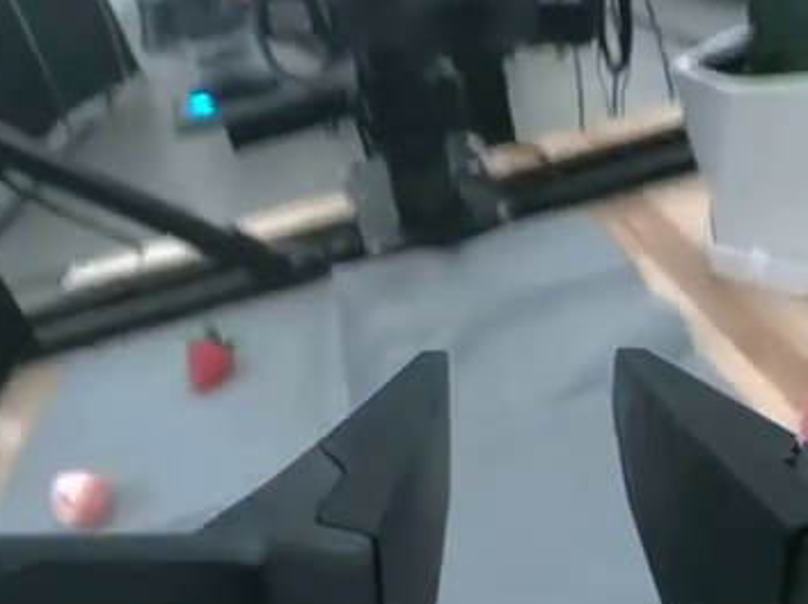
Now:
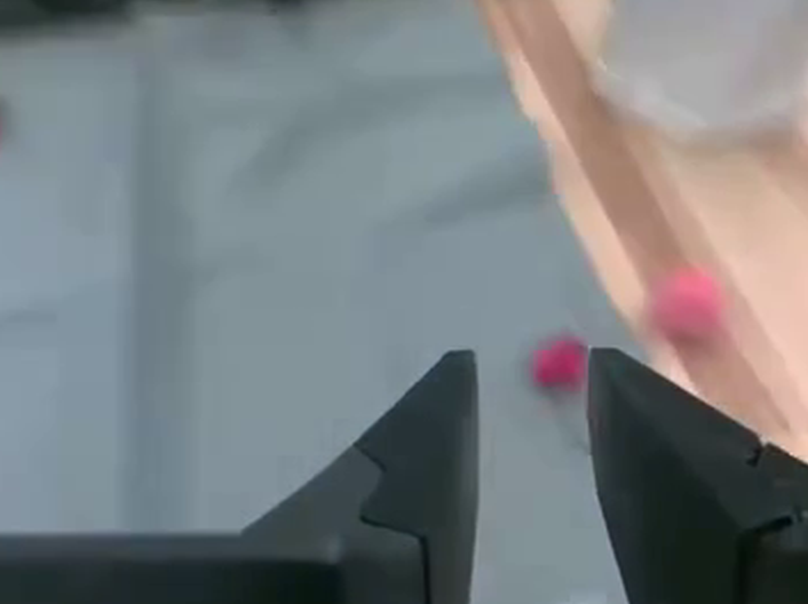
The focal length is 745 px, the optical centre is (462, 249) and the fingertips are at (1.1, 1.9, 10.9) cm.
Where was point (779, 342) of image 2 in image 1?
out of view
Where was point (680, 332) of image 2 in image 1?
out of view
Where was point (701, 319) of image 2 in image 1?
out of view
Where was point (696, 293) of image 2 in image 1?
out of view
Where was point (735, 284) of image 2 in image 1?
out of view
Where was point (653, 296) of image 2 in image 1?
[805, 412]
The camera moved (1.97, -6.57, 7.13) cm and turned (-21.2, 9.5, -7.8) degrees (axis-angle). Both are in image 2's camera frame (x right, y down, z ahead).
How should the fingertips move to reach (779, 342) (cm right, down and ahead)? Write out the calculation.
In image 1: out of view, so can't triangulate
Depth by eye ≈ 32.5 cm
Right of the camera = (x − centre x) × depth ÷ focal length = (779 − 462) × 32.5 ÷ 745 = 13.8 cm
Down from the camera = (y − centre y) × depth ÷ focal length = (342 − 249) × 32.5 ÷ 745 = 4.1 cm
From the fingertips = (right, down, depth) − fingertips = (13.8, 4.1, 32.5) − (1.1, 1.9, 10.9) = (12.7, 2.2, 21.6) cm
If I closed now, would that point be between the fingertips? no
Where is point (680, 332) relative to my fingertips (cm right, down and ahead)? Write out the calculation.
In image 1: out of view, so can't triangulate
Depth by eye ≈ 32.6 cm
Right of the camera = (x − centre x) × depth ÷ focal length = (680 − 462) × 32.6 ÷ 745 = 9.5 cm
Down from the camera = (y − centre y) × depth ÷ focal length = (332 − 249) × 32.6 ÷ 745 = 3.6 cm
From the fingertips = (right, down, depth) − fingertips = (9.5, 3.6, 32.6) − (1.1, 1.9, 10.9) = (8.4, 1.7, 21.7) cm
If I closed now, would that point be between the fingertips? no
